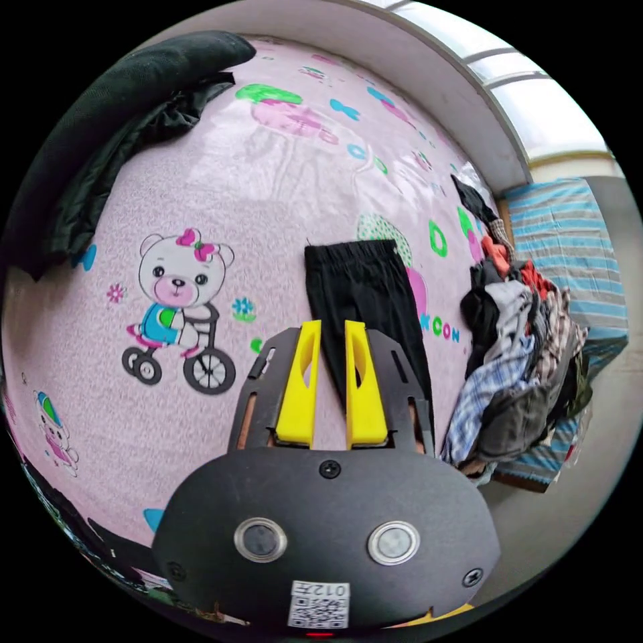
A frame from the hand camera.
1. What's the as-the-crow-flies distance from the surface at <361, 205> to the surface at <373, 313>?
About 0.21 m
2. Find the depth of the surface at <373, 313>.
About 0.29 m
3. please estimate depth for the surface at <386, 187>
About 0.34 m
4. How far would I have to move to get from the surface at <232, 343> to the surface at <226, 223> in a straight line?
About 0.16 m
5. Distance of the surface at <361, 205> from the lens?
About 0.31 m
6. Tell me the distance between the camera and the surface at <232, 343>.
About 0.21 m
7. camera to the surface at <380, 276> distance pls
About 0.30 m
